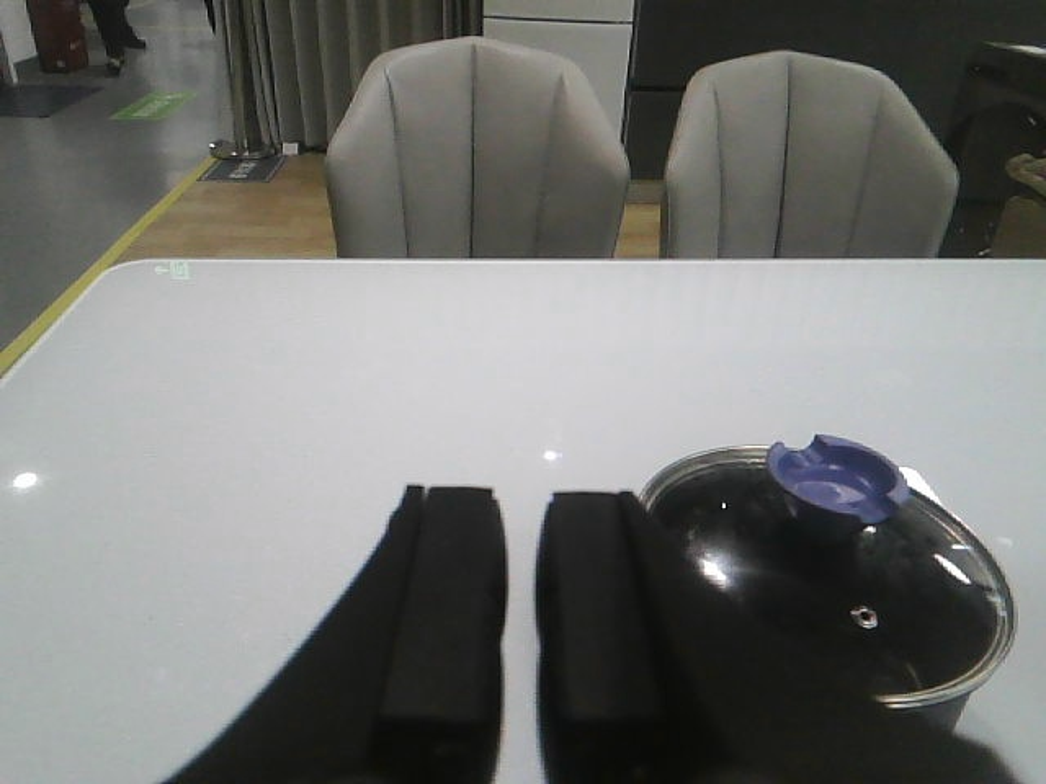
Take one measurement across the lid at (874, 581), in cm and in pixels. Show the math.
Physical span ≈ 16.4 cm
Edge pixels: (709, 451), (990, 673)
Apparent span = √((990 - 709)² + (673 - 451)²) = 358 px
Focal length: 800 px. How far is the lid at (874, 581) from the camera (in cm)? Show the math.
Depth = focal length × physical span / apparent span = 800 × 16.4 / 358 = 36.6 cm
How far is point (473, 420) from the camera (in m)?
0.62
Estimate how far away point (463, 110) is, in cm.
129.0
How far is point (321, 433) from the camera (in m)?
0.60
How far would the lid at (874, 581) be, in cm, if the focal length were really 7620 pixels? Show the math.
Depth = focal length × physical span / apparent span = 7620 × 16.4 / 358 = 349.1 cm
